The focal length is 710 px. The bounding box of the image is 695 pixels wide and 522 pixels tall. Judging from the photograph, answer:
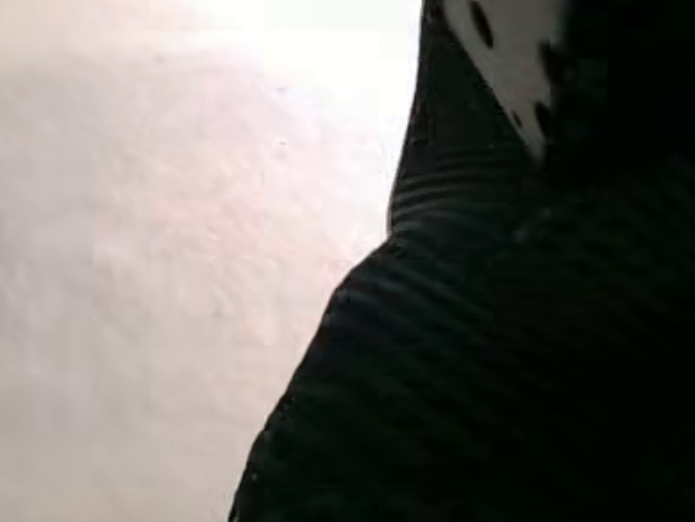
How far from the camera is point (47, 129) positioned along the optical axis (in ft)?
0.852

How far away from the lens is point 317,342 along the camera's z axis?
7.8 cm

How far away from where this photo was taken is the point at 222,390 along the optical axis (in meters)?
0.193

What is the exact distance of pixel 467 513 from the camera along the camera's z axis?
5.7 centimetres

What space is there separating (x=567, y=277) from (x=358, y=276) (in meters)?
0.024

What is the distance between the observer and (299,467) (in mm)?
66

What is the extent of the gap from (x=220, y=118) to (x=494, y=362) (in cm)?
23.3

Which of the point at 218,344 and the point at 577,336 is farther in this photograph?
the point at 218,344

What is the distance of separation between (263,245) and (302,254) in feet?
0.043

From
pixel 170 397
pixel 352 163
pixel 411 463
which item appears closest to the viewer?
pixel 411 463

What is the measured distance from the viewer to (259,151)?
0.267m

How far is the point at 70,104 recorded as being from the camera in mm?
272

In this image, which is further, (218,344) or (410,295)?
(218,344)

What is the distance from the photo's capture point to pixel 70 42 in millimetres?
302

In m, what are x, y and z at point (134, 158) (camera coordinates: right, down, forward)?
(-0.076, -0.037, 0.255)

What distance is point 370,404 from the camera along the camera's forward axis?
66mm

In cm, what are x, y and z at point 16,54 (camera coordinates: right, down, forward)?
(-13.5, -8.5, 29.0)

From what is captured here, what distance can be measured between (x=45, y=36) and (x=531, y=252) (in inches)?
11.51

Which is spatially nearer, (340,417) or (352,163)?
(340,417)

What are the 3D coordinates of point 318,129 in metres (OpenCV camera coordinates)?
(-0.011, -0.053, 0.283)

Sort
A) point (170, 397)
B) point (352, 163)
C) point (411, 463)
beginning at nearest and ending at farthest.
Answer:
point (411, 463) < point (170, 397) < point (352, 163)
